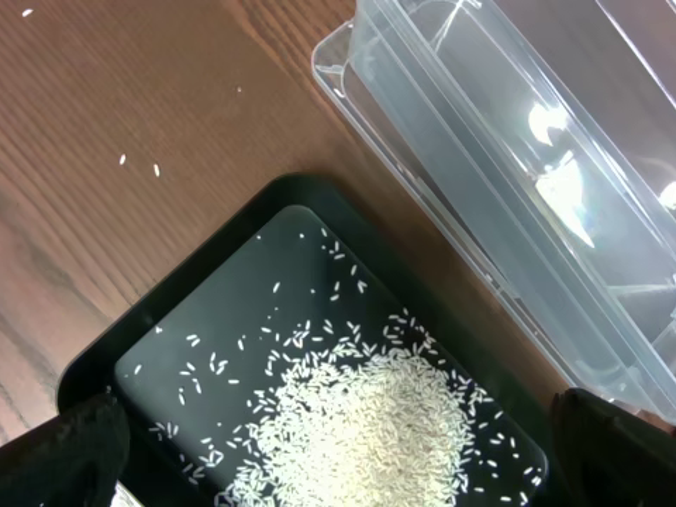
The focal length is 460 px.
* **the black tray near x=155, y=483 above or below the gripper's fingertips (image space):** below
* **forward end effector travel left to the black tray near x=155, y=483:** 11 centimetres
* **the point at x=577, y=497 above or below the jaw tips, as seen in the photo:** below
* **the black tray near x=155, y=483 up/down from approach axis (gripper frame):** down: 16 centimetres
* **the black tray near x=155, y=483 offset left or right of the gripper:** left: 10 centimetres
